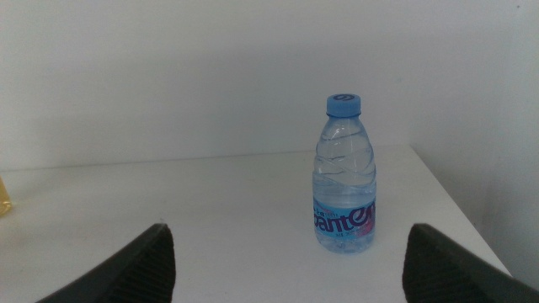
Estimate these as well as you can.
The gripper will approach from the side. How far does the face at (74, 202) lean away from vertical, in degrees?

90

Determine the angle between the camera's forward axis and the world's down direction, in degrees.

67

